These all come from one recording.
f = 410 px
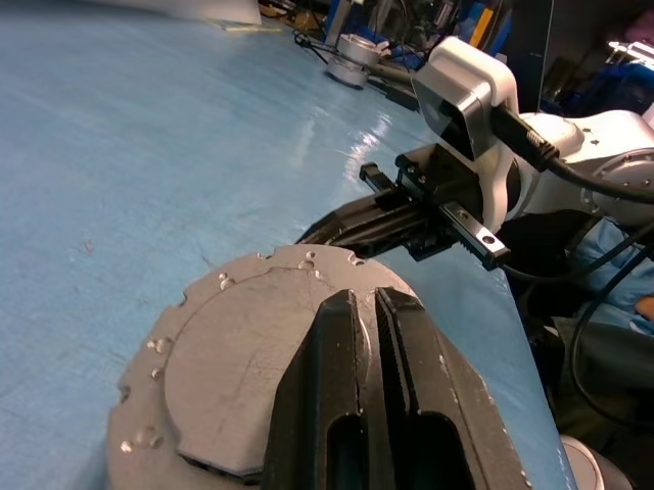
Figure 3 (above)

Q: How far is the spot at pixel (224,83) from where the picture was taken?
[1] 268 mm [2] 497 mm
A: [2] 497 mm
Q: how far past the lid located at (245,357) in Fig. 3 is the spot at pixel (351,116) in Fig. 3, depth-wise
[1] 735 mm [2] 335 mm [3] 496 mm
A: [3] 496 mm
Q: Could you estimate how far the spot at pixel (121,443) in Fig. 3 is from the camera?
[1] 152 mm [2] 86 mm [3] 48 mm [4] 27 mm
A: [2] 86 mm
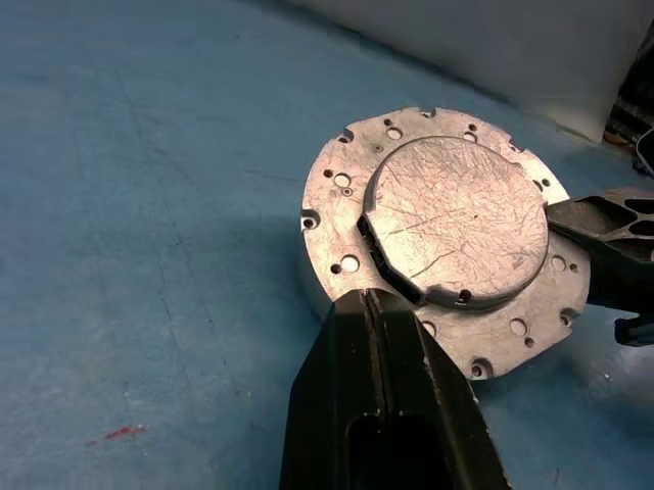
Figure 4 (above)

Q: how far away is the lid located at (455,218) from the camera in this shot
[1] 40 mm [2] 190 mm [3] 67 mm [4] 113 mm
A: [4] 113 mm
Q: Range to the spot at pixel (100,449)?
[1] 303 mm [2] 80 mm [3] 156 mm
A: [2] 80 mm
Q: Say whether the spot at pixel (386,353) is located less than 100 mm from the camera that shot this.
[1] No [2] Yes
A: [2] Yes
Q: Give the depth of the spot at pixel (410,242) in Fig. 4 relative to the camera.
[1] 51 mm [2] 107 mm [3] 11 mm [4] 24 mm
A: [2] 107 mm
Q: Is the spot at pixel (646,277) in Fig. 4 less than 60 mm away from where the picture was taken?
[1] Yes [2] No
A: [2] No
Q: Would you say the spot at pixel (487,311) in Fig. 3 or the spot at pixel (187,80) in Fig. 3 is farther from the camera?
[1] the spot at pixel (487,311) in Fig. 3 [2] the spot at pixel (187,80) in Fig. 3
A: [2] the spot at pixel (187,80) in Fig. 3
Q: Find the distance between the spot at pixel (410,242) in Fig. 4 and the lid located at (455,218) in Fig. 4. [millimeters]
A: 16 mm
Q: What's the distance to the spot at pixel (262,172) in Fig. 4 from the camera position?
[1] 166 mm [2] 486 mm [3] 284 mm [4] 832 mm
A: [1] 166 mm
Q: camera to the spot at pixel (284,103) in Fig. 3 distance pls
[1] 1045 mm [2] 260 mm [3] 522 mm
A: [3] 522 mm
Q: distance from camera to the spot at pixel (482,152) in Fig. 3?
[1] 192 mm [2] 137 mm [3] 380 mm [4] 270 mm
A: [1] 192 mm
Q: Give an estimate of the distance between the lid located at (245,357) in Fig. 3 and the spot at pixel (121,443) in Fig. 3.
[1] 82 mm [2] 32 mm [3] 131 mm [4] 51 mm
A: [2] 32 mm
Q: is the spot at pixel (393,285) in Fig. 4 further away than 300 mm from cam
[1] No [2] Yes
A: [1] No
